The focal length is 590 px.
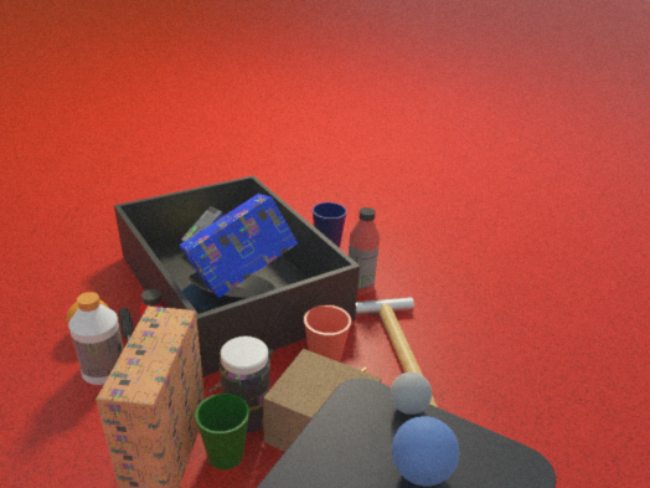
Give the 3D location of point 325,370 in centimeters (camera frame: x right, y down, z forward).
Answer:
(0.1, 18.1, 83.7)

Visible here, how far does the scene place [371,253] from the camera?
1108mm

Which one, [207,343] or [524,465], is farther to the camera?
[207,343]

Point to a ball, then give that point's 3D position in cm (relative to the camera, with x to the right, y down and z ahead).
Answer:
(426, 451), at (8.1, 16.6, 46.4)

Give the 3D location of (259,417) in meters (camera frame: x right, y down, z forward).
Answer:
(-0.094, 0.249, 0.837)

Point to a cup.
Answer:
(221, 419)

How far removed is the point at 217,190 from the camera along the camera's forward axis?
4.134 ft

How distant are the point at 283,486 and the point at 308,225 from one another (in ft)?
2.249

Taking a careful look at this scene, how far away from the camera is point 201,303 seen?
1.043 meters

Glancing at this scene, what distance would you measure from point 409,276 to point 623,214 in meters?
0.659

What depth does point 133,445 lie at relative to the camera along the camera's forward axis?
676 mm

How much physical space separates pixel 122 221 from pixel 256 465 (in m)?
0.558

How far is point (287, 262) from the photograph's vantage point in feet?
4.034

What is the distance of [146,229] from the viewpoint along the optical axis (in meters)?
1.211

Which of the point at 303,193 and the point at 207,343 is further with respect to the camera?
the point at 303,193

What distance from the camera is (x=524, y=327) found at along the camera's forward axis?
3.572ft

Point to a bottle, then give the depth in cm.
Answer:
(96, 338), 87.1 cm

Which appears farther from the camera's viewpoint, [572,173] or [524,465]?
[572,173]

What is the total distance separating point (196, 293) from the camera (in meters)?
1.067

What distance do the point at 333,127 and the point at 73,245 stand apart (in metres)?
0.928
